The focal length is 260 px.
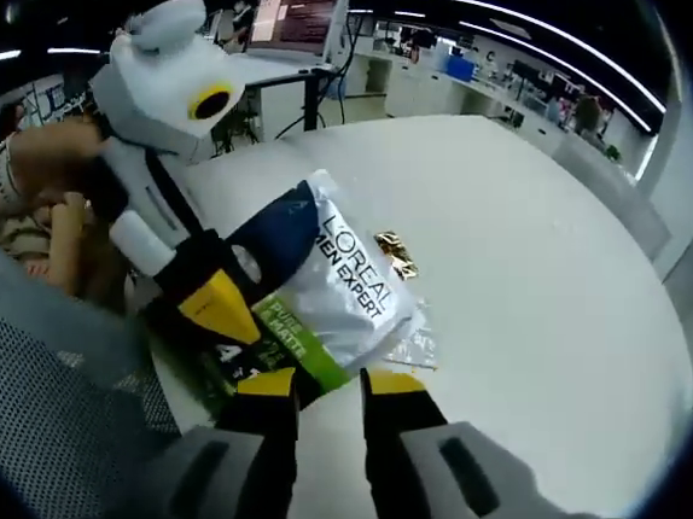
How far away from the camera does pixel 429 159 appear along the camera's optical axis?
0.414m

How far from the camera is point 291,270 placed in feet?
0.440

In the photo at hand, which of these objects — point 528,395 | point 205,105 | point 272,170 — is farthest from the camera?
point 272,170

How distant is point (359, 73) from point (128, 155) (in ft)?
11.850

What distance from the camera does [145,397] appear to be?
132 millimetres

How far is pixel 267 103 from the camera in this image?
1.567 metres

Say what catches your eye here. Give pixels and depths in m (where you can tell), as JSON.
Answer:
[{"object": "grey mesh chair", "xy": [45, 378]}, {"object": "gold packet", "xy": [395, 251], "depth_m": 0.258}, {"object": "white table", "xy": [528, 269], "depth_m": 0.267}]

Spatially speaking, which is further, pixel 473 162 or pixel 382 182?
pixel 473 162

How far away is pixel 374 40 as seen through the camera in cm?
247.9

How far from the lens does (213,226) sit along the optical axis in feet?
0.832

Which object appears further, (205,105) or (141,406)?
(141,406)

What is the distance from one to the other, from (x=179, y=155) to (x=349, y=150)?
0.312 meters

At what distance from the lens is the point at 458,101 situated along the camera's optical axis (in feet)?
6.742

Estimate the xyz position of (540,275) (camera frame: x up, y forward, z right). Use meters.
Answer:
(-0.022, 0.262, 0.255)

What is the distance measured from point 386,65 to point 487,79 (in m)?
2.134

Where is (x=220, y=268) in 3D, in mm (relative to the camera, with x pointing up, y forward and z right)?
(-5, 120, -65)

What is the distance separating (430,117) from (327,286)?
0.673m

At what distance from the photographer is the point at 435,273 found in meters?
0.246
